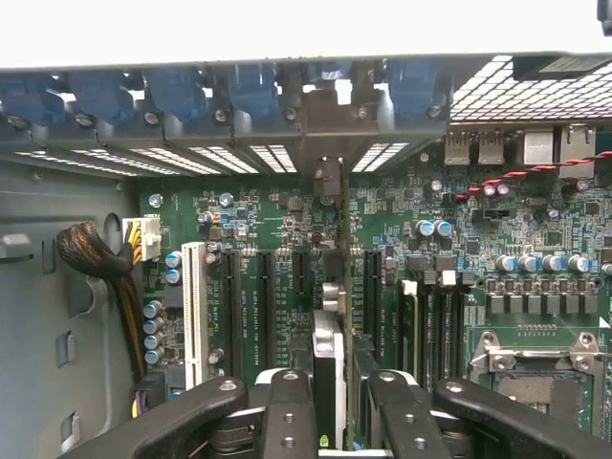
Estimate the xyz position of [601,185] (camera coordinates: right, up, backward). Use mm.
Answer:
(168, 27, -210)

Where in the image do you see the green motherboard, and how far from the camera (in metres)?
(277, 221), 0.218 metres

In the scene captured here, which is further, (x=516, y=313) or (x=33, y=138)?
(x=516, y=313)

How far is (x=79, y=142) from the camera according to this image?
0.367 feet

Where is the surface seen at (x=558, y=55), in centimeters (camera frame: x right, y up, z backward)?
(4.6, 3.2, -6.7)

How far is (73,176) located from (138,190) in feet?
0.172

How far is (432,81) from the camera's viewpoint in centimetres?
9.2

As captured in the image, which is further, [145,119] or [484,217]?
[484,217]

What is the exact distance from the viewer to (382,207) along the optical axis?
0.216m

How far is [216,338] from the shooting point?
0.730ft

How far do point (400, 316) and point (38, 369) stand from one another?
0.173m

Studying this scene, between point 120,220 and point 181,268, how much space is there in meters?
0.043

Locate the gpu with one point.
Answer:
(328, 348)

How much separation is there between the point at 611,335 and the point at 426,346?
0.107m

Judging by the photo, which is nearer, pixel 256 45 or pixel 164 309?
pixel 256 45

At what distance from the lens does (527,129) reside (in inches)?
7.24

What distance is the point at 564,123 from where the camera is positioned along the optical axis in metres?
0.179

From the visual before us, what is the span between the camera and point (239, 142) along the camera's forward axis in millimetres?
115

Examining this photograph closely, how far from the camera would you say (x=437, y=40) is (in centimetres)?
6.5
